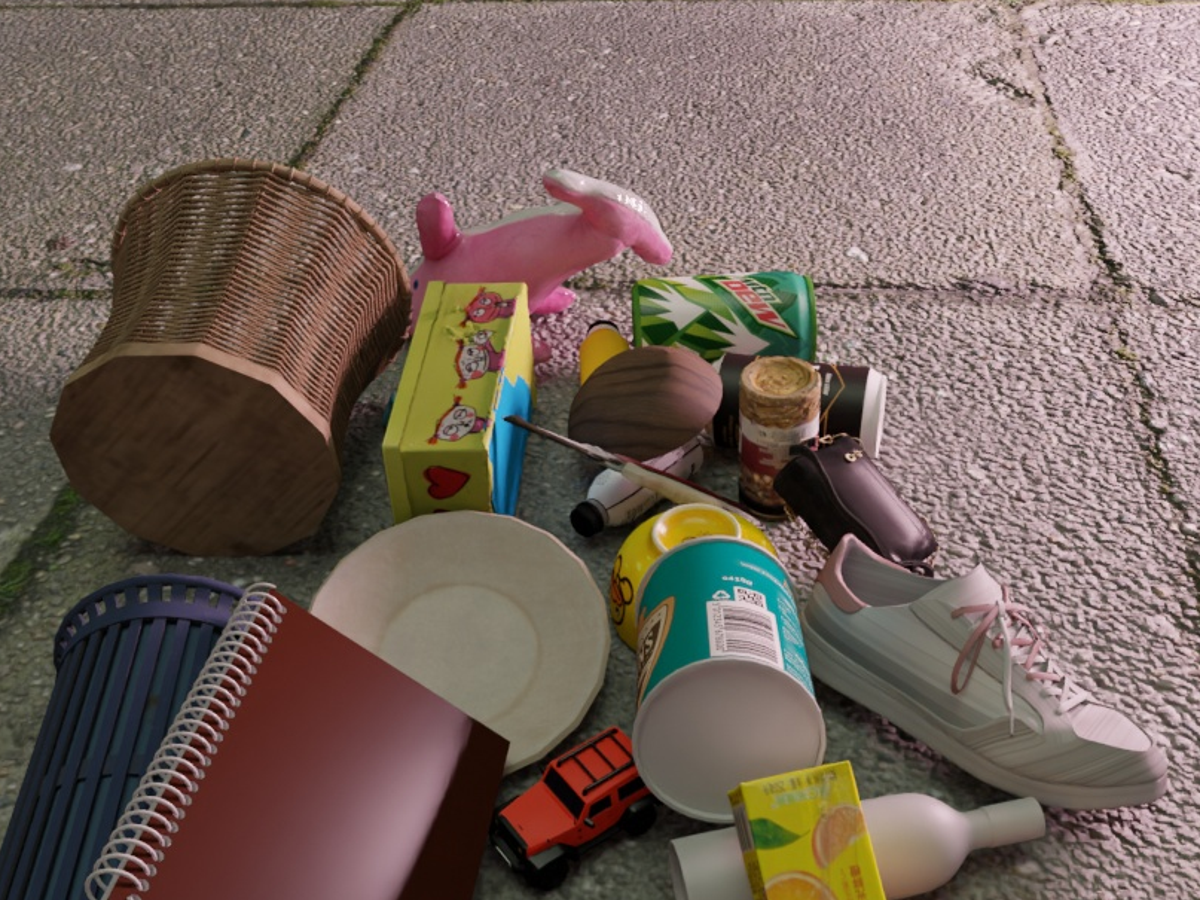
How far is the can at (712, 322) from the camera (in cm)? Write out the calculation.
Opposite edges: (631, 317), (816, 315)
Real size parallel to the image plane: about 15.0 cm
Size in the image = sqrt((816 - 631)^2 + (317 - 315)^2) = 185 px
Focal length: about 1360 px
Distance from the camera = focal length * real size / size in the image = 1360 * 15.0 / 185 = 110.3 cm
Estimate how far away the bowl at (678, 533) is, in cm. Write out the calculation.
Opposite edges: (613, 627), (760, 528)
Real size parallel to the image plane: about 11.5 cm
Size in the image = sqrt((760 - 613)^2 + (627 - 528)^2) = 177 px
Distance from the camera = focal length * real size / size in the image = 1360 * 11.5 / 177 = 88.4 cm
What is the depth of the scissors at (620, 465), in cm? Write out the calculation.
Opposite edges: (506, 418), (748, 520)
Real size parallel to the image plane: about 18.0 cm
Size in the image = sqrt((748 - 506)^2 + (520 - 418)^2) = 263 px
Distance from the camera = focal length * real size / size in the image = 1360 * 18.0 / 263 = 93.1 cm
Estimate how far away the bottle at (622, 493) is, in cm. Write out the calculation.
Opposite edges: (570, 514), (700, 466)
Real size parallel to the image plane: about 9.9 cm
Size in the image = sqrt((700 - 570)^2 + (514 - 466)^2) = 139 px
Distance from the camera = focal length * real size / size in the image = 1360 * 9.9 / 139 = 96.9 cm
